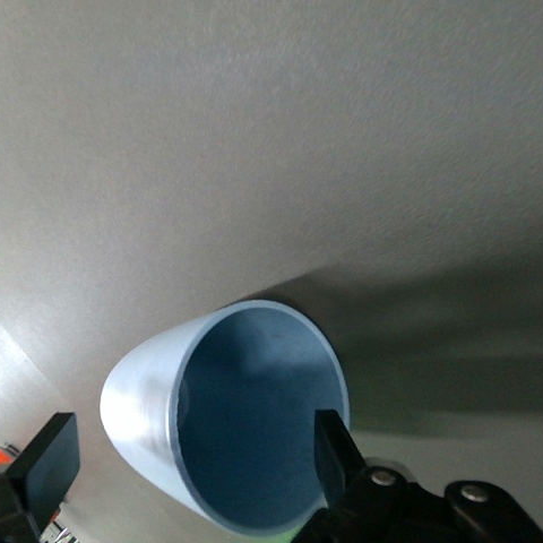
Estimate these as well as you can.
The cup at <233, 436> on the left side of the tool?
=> no
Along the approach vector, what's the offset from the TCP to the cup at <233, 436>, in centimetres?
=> Approx. 4 centimetres.
